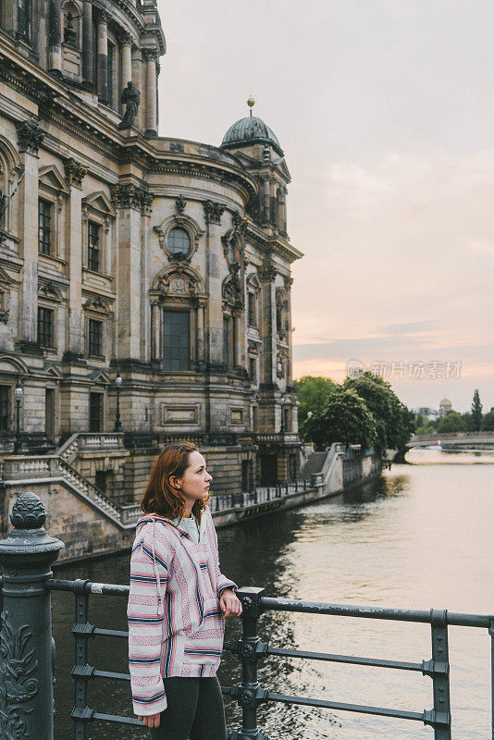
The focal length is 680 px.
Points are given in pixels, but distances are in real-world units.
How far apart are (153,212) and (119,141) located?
185 inches

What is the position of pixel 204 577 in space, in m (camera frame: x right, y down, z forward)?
(-0.26, 1.26, 4.11)

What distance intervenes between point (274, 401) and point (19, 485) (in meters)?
35.2

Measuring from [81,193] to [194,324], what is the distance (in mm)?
10462

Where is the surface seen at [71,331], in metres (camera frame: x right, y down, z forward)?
(-8.83, -1.93, 34.00)

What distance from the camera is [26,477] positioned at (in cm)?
2473

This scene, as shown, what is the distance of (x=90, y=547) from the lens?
88.8 ft

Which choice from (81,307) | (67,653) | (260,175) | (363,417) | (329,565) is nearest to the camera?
(67,653)

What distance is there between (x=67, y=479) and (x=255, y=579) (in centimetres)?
837

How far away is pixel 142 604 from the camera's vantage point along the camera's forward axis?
12.5 feet

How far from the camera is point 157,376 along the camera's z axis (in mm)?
40156

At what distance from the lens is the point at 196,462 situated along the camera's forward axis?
13.9 feet

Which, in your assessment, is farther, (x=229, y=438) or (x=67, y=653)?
(x=229, y=438)

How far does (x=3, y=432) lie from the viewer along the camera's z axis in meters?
29.0

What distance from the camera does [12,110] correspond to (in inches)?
1158

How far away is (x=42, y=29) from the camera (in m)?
34.3

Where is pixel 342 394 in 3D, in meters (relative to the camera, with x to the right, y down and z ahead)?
(10.54, 2.70, 74.31)

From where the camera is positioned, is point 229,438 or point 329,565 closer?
point 329,565

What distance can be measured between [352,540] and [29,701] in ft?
106

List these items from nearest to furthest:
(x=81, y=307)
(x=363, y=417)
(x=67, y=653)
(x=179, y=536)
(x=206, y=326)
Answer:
1. (x=179, y=536)
2. (x=67, y=653)
3. (x=81, y=307)
4. (x=206, y=326)
5. (x=363, y=417)

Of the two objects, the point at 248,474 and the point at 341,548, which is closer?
the point at 341,548

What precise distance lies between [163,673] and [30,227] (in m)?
29.4

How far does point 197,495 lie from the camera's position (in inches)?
166
